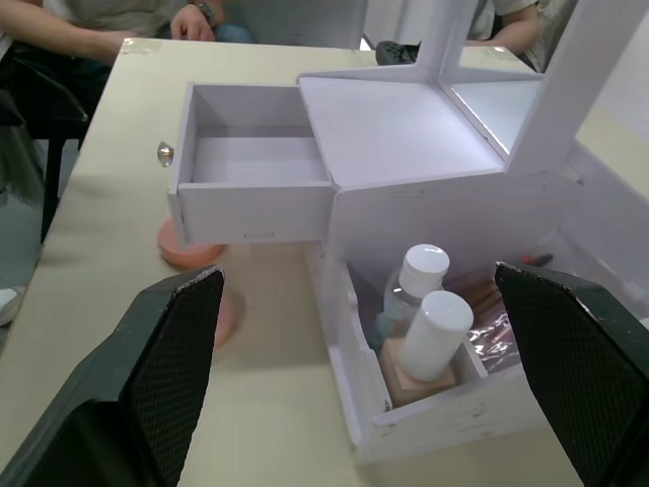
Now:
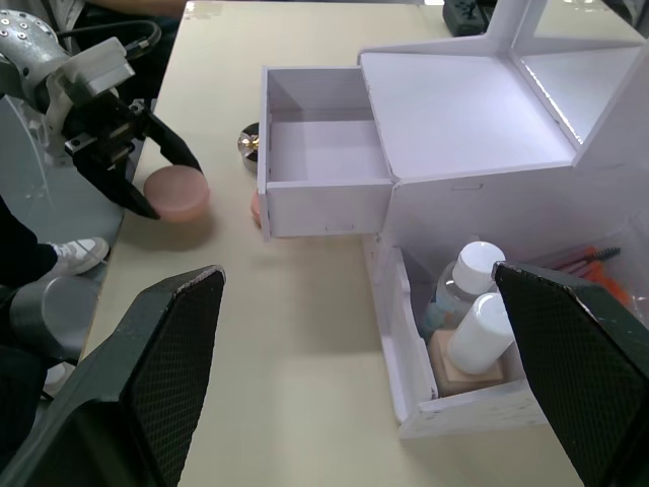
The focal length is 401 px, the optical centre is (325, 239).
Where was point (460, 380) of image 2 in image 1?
[414, 389]
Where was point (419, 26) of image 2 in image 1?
[354, 67]
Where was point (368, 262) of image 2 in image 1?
[313, 282]
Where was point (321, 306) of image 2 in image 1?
[266, 330]
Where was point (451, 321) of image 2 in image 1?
[401, 329]
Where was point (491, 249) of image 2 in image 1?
[436, 251]
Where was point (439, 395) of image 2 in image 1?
[393, 406]
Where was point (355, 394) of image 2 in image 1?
[305, 420]
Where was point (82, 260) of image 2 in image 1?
[1, 311]
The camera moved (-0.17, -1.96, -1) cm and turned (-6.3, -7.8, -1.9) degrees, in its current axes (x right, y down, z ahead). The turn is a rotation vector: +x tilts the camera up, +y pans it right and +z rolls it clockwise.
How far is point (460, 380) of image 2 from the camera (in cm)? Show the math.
In image 1: (414, 389)
Lens distortion: small
With the camera's turn undone = (414, 389) rotated by (6.3, 7.8, 1.9) degrees = (465, 349)
Shift in y = 349 − 380 = -31 px
Pixels from centre = 349 − 239 = 110 px
Depth = (focal length × move down − pixels from centre × move ahead) ÷ shift = (401 × (-1.96) − 110 × (-1)) ÷ (-31) = (-785.96 − (-110)) ÷ (-31) = -675.96 ÷ (-31) = 21.8 cm
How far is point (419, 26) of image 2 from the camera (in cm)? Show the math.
In image 1: (354, 67)
Lens distortion: small
With the camera's turn undone = (354, 67) rotated by (6.3, 7.8, 1.9) degrees = (420, 10)
Shift in y = 10 − 26 = -16 px
Pixels from centre = 10 − 239 = -229 px
Depth = (focal length × move down − pixels from centre × move ahead) ÷ shift = (401 × (-1.96) − (-229) × (-1)) ÷ (-16) = (-785.96 − 229) ÷ (-16) = -1014.96 ÷ (-16) = 63.4 cm
